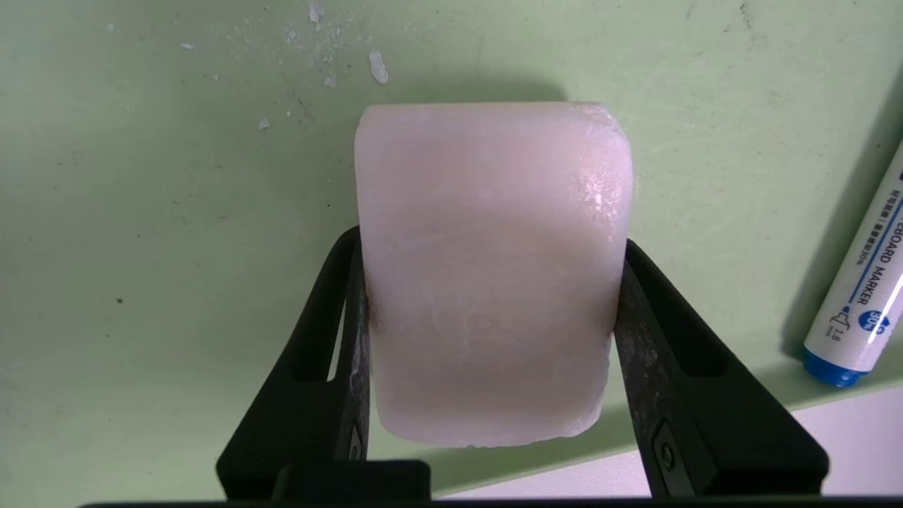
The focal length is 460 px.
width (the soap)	6.1 centimetres.
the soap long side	8.8 centimetres.
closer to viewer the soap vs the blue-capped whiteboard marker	The soap.
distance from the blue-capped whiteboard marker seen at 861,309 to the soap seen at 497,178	11.0 centimetres.
